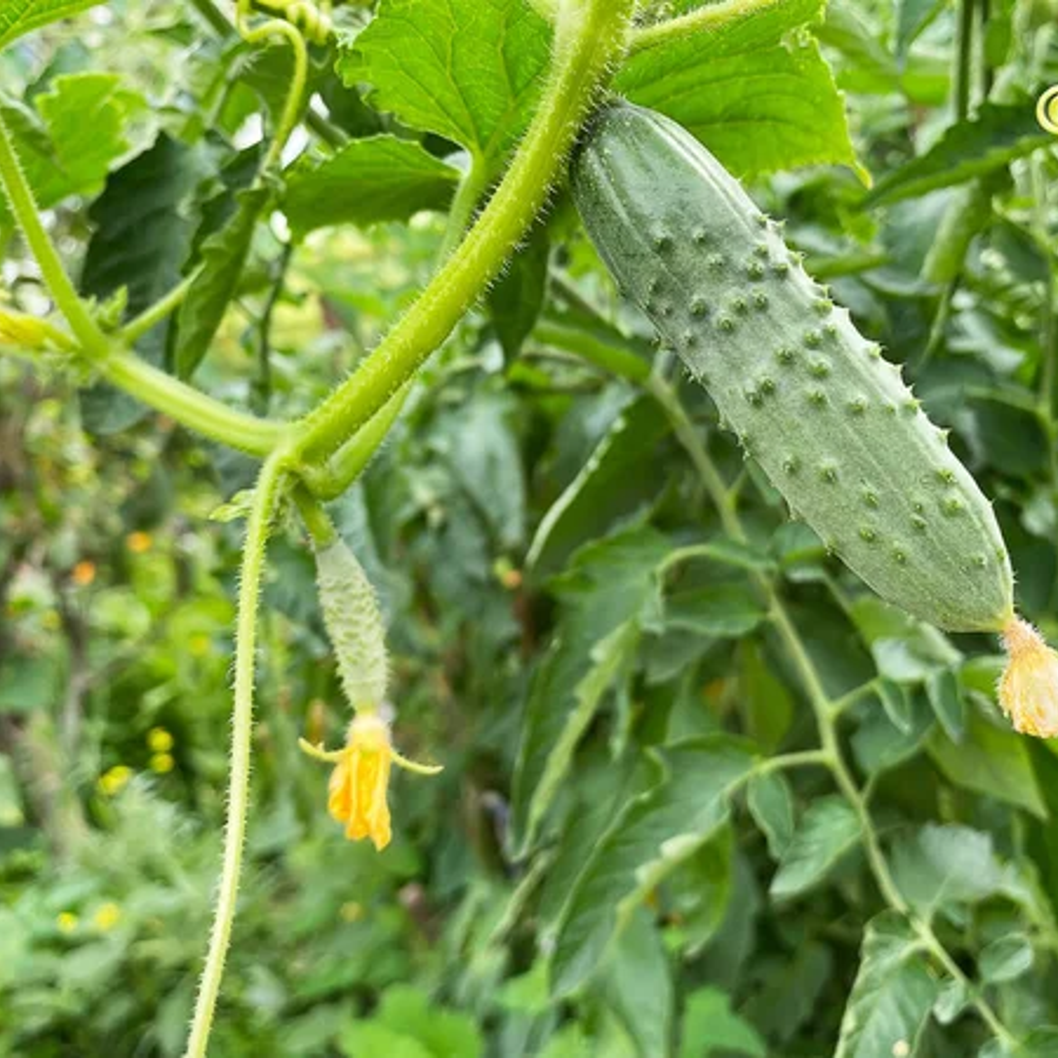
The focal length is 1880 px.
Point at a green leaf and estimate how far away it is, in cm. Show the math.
Position in the image: (581, 661)
Edge pixels: (518, 842), (635, 530)
Apparent size = sqrt((635 - 518)^2 + (842 - 530)^2) = 333 px
Real size ≈ 7.3 cm
Depth = focal length * real size / apparent size = 1880 * 7.3 / 333 = 41.2 cm
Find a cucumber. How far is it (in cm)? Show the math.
Position in the image: (788, 372)
Edge pixels: (596, 123), (995, 626)
Apparent size = sqrt((995 - 596)^2 + (626 - 123)^2) = 642 px
Real size ≈ 9.7 cm
Depth = focal length * real size / apparent size = 1880 * 9.7 / 642 = 28.4 cm
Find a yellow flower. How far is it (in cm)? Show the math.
Position in the image: (365, 779)
Edge pixels: (363, 838), (365, 713)
Apparent size = sqrt((365 - 363)^2 + (838 - 713)^2) = 125 px
Real size ≈ 2.1 cm
Depth = focal length * real size / apparent size = 1880 * 2.1 / 125 = 31.6 cm
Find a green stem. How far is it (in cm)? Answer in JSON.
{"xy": [31, 215], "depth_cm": 32.6}
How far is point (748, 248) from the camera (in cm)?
29.0
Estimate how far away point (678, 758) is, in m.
0.386
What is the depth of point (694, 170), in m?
0.293
